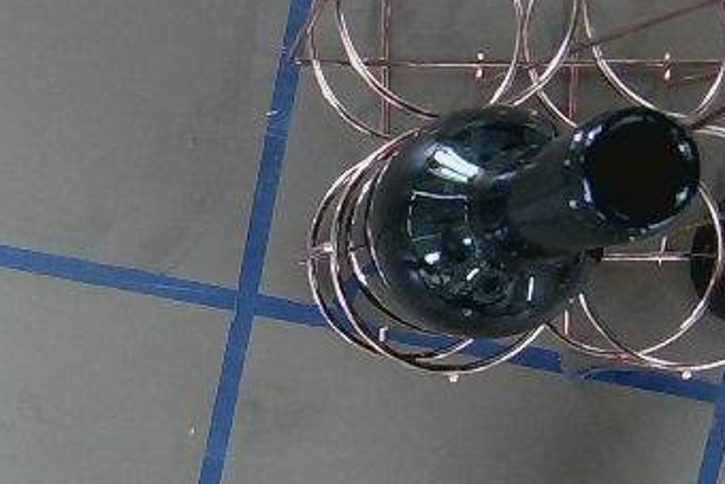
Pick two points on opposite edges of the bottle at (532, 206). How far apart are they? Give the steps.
Physical span ≈ 6.3 cm
Edge pixels: (531, 327), (534, 114)
Apparent span = sqrt((534 - 531)^2 + (327 - 114)^2) = 213 px
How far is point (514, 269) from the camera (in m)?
0.286
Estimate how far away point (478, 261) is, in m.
0.285
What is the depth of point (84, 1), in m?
0.438
